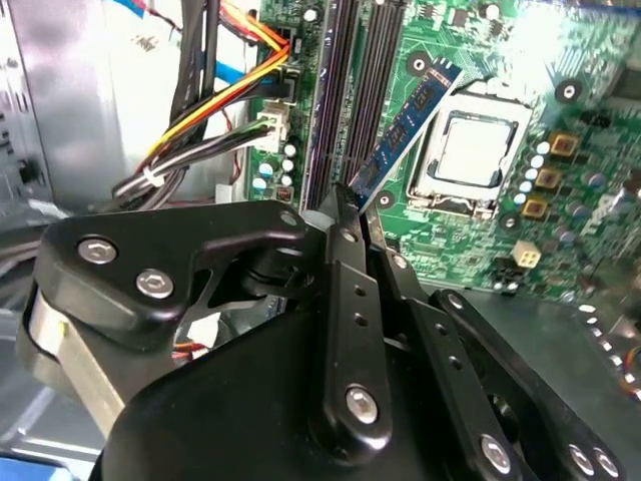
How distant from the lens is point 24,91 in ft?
0.778

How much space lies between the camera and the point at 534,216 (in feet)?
0.754

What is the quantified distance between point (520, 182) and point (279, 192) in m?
0.133

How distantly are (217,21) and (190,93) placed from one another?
0.029 metres

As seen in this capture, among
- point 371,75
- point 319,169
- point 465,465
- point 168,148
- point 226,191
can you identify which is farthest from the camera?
point 226,191

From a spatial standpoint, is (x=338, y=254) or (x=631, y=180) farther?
(x=631, y=180)

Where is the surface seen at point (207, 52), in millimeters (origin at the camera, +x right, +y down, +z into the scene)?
(-44, -73, 156)

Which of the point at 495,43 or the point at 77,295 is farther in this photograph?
the point at 495,43

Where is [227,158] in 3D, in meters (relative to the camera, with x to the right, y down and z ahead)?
(-0.057, -0.049, 0.246)

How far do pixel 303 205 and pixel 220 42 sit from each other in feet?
0.317

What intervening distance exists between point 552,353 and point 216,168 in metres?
0.230

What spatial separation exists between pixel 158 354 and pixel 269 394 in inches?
0.90

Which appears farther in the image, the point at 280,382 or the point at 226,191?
the point at 226,191

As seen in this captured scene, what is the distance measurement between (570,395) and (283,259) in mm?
184

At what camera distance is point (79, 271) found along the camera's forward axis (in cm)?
6.8

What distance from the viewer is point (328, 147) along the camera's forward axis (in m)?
0.215

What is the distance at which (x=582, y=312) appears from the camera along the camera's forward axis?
26.3 cm

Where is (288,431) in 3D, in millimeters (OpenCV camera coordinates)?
(-5, 31, 63)

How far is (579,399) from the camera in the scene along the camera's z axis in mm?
202

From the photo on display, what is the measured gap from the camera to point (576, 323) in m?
0.256

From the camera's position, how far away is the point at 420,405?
79mm

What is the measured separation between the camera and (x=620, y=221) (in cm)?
22.6

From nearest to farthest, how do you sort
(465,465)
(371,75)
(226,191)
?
(465,465)
(371,75)
(226,191)
